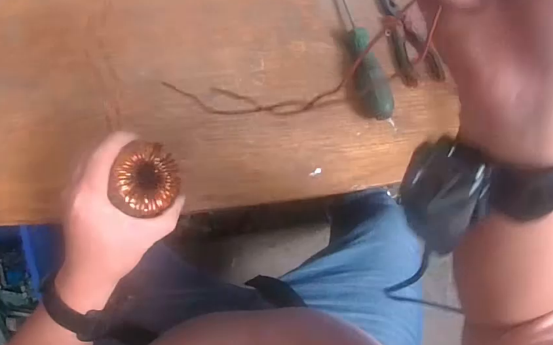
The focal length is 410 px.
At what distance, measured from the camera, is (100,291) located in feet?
0.979

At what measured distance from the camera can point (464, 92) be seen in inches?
6.04

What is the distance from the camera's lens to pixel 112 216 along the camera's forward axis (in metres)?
0.281

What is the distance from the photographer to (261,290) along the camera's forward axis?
1.883 ft

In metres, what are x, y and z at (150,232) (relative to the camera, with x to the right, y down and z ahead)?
(-0.099, 0.049, 0.310)

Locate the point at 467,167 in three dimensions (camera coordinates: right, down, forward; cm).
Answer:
(8.4, 0.0, 16.5)

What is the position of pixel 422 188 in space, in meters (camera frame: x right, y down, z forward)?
(0.060, 0.008, 0.159)

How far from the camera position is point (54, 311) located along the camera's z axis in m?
0.290

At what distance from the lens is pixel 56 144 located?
0.389m

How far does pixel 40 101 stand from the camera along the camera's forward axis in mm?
392

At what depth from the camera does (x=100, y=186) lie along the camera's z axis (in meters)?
0.279

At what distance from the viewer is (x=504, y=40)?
0.130 meters
